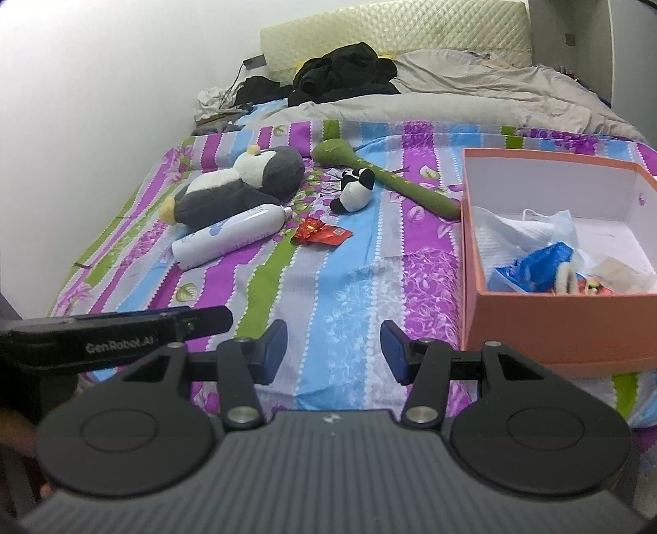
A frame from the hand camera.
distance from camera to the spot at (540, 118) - 0.64 m
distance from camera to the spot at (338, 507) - 0.03 m
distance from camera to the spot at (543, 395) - 0.05 m
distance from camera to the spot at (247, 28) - 1.69 m
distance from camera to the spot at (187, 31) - 1.50 m
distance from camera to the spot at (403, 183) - 0.55 m
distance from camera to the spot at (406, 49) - 1.60 m
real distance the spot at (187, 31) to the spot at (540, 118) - 2.14 m
